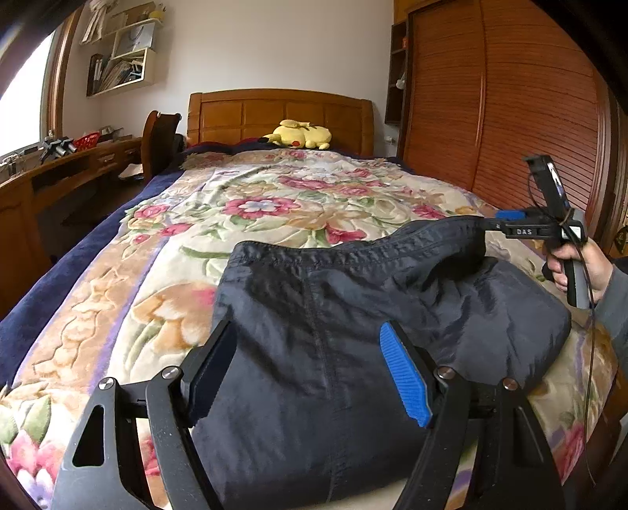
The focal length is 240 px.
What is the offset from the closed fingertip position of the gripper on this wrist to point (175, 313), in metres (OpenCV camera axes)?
(-0.165, 0.025, 0.137)

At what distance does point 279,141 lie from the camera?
55.42 inches

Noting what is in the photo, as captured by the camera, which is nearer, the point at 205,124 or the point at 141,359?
the point at 141,359

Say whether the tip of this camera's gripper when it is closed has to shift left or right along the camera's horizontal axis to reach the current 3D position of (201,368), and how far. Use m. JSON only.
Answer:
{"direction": "left", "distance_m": 0.038}

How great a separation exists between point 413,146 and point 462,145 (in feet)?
1.498

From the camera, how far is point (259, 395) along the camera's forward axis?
0.136 m

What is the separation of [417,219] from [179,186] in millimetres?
826

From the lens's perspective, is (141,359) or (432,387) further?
(141,359)

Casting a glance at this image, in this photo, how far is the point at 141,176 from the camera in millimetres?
1050

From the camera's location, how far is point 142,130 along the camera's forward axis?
1335 millimetres

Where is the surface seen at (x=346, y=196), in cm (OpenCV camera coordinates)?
(12.4, -22.0, 75.4)

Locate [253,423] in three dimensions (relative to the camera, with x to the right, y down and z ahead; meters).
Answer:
(-0.032, 0.093, 0.118)

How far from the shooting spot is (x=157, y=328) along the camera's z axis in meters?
0.241

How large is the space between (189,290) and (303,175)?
2.763 feet

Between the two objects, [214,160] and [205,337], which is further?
[214,160]

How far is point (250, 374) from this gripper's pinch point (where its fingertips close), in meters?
0.059

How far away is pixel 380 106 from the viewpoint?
1663 millimetres

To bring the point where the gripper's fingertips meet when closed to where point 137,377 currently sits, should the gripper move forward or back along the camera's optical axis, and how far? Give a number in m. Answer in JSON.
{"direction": "forward", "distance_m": 0.049}

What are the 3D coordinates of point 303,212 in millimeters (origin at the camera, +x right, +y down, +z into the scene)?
(-10, -129, 593)

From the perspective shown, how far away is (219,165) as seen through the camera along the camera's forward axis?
3.701 feet

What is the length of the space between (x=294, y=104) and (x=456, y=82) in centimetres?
112.4

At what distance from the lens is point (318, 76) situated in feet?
4.771

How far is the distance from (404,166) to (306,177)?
2.886 ft

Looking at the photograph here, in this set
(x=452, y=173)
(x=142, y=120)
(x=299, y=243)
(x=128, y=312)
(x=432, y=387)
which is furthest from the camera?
(x=142, y=120)

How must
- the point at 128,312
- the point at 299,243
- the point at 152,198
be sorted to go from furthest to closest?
1. the point at 152,198
2. the point at 299,243
3. the point at 128,312

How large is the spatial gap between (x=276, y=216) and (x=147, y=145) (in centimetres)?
80.5

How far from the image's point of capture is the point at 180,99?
4.301 feet
